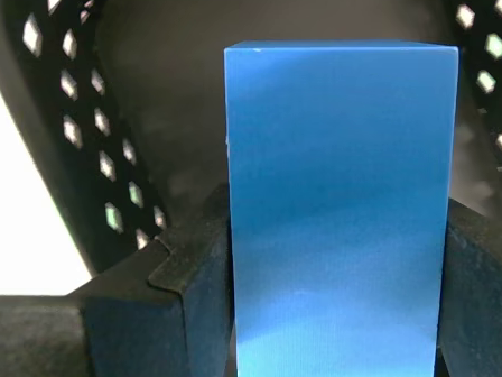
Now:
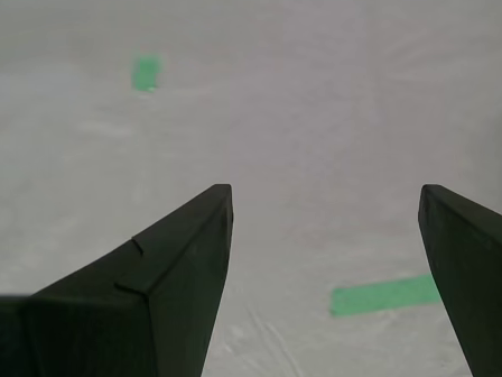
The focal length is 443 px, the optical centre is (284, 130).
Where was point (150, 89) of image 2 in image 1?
out of view
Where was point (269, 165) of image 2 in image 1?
out of view
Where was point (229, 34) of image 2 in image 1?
out of view
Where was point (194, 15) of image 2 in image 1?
out of view
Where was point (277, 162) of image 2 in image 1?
out of view
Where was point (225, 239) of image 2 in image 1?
on the gripper
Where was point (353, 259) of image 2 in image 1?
out of view
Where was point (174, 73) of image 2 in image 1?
out of view
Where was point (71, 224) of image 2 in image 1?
out of view
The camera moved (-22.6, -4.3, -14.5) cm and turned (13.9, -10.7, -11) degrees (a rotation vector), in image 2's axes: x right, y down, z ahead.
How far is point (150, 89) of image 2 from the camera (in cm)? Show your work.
In image 1: out of view, so can't triangulate
Depth by eye ≈ 33.1 cm
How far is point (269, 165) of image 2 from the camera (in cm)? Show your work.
In image 1: out of view, so can't triangulate
Depth by eye ≈ 31.9 cm
